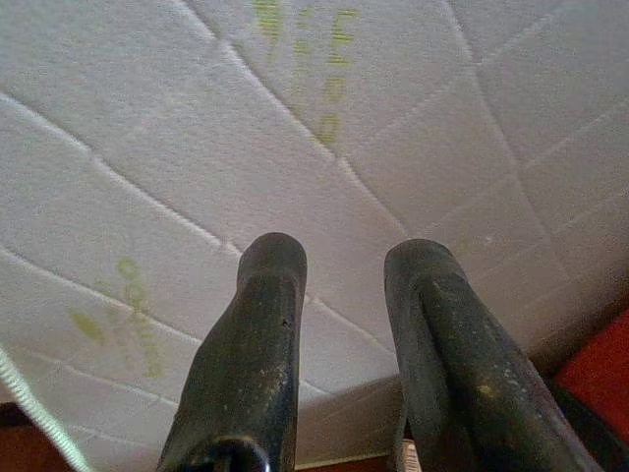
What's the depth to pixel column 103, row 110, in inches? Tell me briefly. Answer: Pixel column 103, row 110 lies at roughly 8.4 inches from the camera.
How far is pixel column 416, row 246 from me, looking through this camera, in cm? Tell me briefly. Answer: Pixel column 416, row 246 has a depth from the camera of 9.0 centimeters.
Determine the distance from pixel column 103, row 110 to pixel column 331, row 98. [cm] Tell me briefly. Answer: The estimated distance from pixel column 331, row 98 to pixel column 103, row 110 is 12.7 centimeters.
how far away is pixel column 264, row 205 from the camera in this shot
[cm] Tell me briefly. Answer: The distance from the camera to pixel column 264, row 205 is 28.1 centimeters.
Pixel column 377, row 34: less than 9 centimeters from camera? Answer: No
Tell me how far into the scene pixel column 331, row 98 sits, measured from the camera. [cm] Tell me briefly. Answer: Relative to the camera, pixel column 331, row 98 sits at a depth of 23.8 centimeters.
